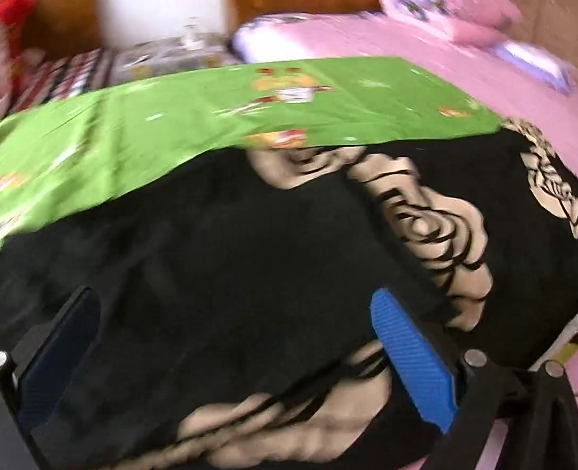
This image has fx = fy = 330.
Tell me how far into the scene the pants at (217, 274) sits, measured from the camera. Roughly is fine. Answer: Approximately 0.21 meters.
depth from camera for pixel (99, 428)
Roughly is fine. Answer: Approximately 0.13 meters.
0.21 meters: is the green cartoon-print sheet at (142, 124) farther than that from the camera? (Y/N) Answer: Y.
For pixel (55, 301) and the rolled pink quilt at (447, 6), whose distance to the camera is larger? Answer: The rolled pink quilt at (447, 6).
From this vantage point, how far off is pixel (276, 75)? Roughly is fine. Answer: Approximately 0.49 meters.
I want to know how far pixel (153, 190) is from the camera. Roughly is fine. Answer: Approximately 0.25 meters.
